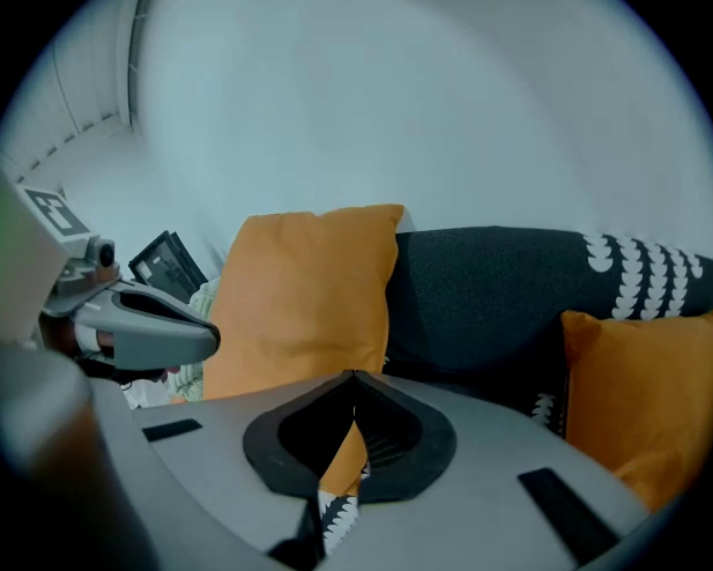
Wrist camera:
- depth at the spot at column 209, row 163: 0.477 metres
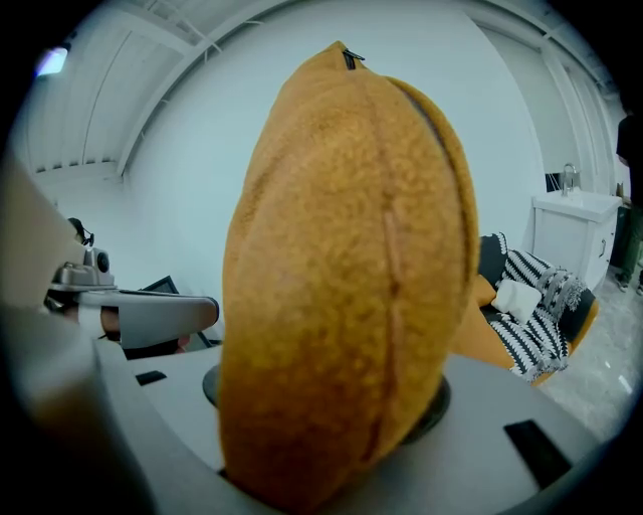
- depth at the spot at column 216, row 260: 1.061 metres
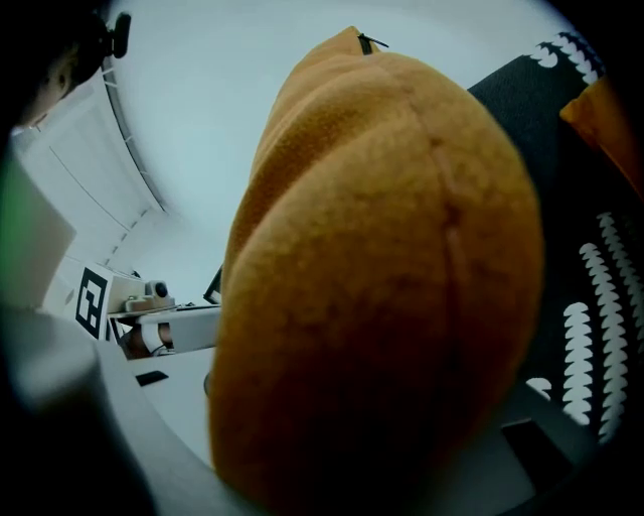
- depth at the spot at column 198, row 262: 1.761 metres
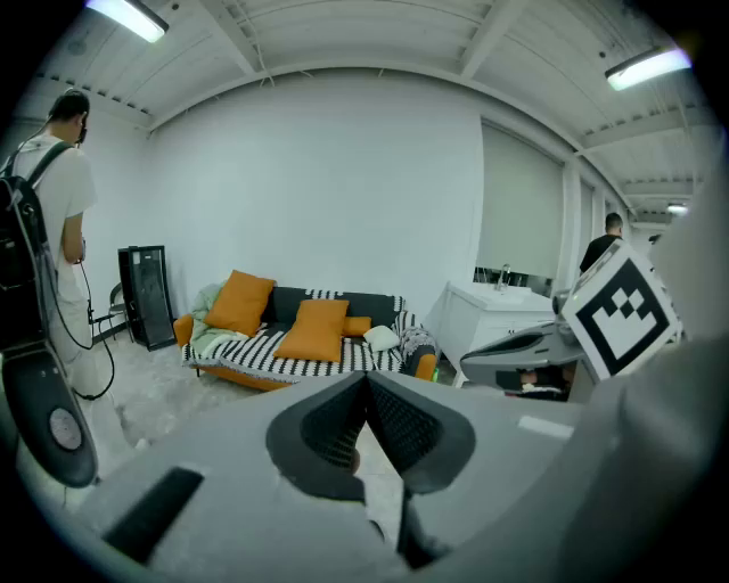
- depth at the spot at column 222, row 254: 1.349 metres
